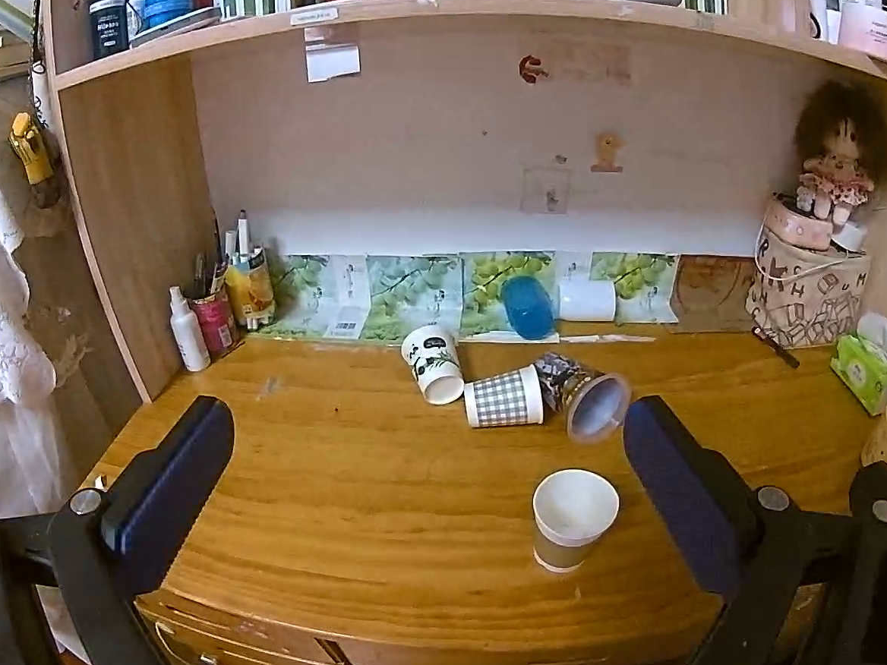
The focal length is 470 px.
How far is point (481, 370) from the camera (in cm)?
64.4
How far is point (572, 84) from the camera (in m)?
0.622
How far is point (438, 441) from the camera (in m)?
0.525
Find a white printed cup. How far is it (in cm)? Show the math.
Pixel: (505, 400)
Opposite edges: (465, 406), (540, 393)
Size in the image = √((540 - 465)² + (406 - 393)²) = 76 px
Physical size ≈ 8.7 cm
Distance from the camera = focal length × physical size / size in the image = 470 × 8.7 / 76 = 53.8 cm
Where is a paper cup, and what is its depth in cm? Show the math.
Pixel: (429, 348)
Opposite edges: (417, 328), (456, 399)
Size in the image = √((456 - 417)² + (399 - 328)²) = 81 px
Physical size ≈ 10.7 cm
Distance from the camera = focal length × physical size / size in the image = 470 × 10.7 / 81 = 62.1 cm
